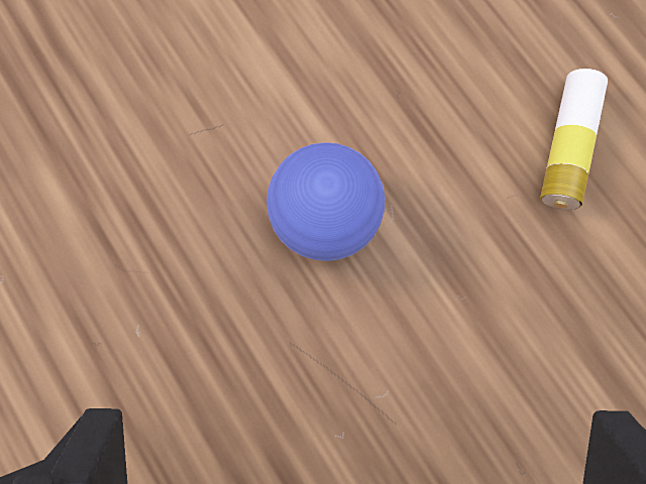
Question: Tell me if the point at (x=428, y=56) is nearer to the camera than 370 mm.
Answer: yep

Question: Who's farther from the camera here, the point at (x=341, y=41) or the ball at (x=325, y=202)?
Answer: The farther one is the point at (x=341, y=41).

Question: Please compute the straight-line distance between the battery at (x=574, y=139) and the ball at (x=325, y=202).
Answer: Looks like 97 mm.

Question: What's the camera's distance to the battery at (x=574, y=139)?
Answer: Looks like 248 mm.

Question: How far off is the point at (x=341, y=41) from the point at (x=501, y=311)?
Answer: The distance is about 119 mm.

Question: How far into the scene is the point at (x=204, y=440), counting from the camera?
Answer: Estimated at 235 mm.

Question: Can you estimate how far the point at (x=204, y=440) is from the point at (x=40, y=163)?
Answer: It's about 119 mm.

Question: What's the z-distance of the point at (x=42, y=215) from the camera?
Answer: It's roughly 253 mm from the lens.

